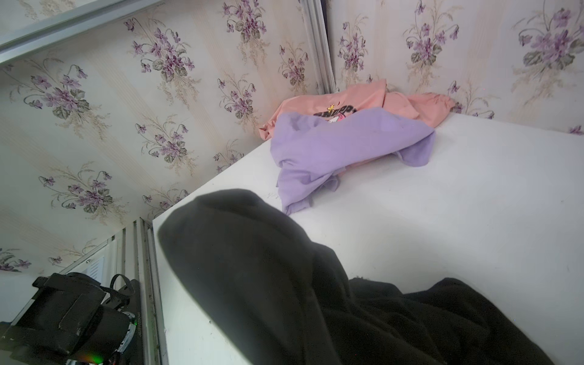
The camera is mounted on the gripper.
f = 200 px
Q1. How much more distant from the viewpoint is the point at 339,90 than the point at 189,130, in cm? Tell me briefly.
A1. 18.6 centimeters behind.

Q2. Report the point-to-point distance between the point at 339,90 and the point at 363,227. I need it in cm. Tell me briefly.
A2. About 57.3 centimeters.

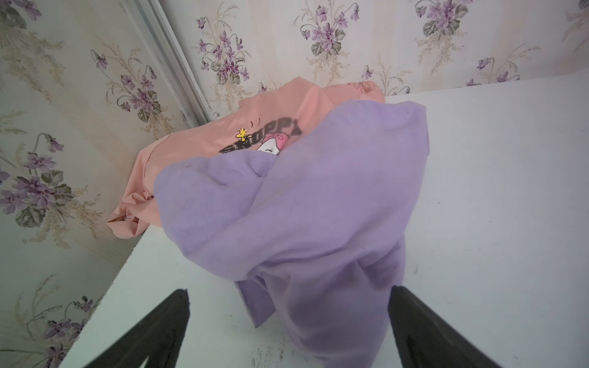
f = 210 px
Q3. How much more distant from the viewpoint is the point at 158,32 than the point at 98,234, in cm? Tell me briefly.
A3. 9.2 centimeters behind.

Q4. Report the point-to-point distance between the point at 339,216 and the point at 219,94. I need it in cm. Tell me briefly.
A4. About 46.7 centimeters.

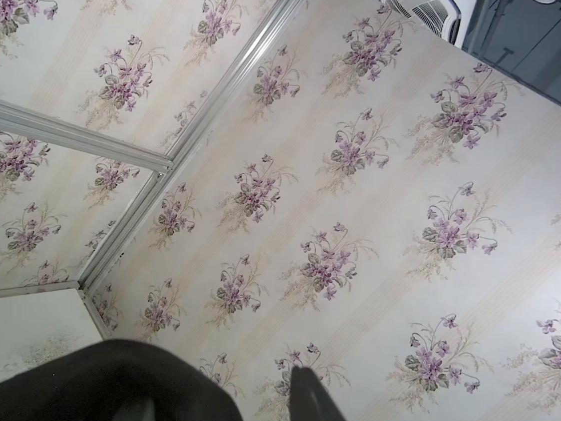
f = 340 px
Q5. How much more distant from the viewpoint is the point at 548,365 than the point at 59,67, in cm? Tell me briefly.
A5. 10.3 centimeters behind.

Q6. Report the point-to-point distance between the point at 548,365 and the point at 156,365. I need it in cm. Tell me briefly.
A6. About 67.5 centimeters.

